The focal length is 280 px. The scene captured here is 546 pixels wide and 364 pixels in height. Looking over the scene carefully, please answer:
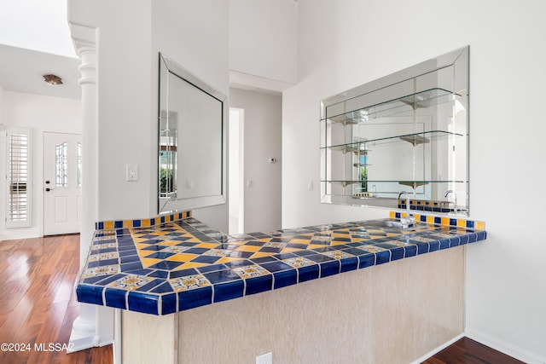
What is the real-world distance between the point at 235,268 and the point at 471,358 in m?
1.68

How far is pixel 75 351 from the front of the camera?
6.09 feet

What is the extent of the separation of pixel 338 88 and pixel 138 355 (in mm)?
2826

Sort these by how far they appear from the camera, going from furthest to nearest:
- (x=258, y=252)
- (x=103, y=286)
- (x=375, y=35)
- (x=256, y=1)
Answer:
(x=256, y=1)
(x=375, y=35)
(x=258, y=252)
(x=103, y=286)

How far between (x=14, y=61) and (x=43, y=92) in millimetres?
1470

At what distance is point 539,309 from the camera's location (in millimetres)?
1654

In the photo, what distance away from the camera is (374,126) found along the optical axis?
271 centimetres

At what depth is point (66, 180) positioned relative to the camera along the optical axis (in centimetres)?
552

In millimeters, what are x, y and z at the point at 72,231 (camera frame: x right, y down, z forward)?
(-3915, 964, 5516)

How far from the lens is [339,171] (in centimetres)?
306

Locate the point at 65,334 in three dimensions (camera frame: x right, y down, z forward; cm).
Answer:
(-150, 110, 204)

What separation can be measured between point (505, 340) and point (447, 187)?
1.03 m

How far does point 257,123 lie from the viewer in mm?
4812

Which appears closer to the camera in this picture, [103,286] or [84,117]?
[103,286]

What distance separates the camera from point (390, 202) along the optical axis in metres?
2.52

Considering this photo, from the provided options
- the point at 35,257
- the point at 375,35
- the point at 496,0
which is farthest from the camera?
the point at 35,257

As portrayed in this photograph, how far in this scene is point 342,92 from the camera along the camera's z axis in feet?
9.75

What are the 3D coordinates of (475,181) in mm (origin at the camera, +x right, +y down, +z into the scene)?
(1378, -6, 1925)

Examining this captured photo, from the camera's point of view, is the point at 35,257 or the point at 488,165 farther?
the point at 35,257

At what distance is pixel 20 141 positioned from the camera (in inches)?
199

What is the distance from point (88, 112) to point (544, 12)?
2.86 m

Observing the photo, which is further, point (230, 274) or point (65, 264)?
point (65, 264)

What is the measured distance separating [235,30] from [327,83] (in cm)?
116
